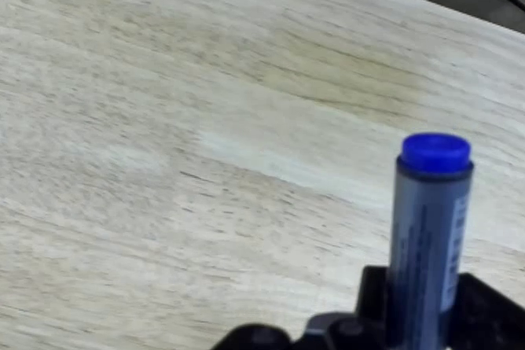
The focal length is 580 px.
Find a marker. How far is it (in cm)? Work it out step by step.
Pixel: (435, 166)
Opposite edges: (389, 263), (457, 272)
Apparent span = √((457 − 389)² + (272 − 263)²) = 69 px
Actual span ≈ 1.7 cm
Depth = focal length × actual span / apparent span = 580 × 1.7 / 69 = 14.3 cm
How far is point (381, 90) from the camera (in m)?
0.338
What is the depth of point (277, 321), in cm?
30.1
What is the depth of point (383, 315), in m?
0.143
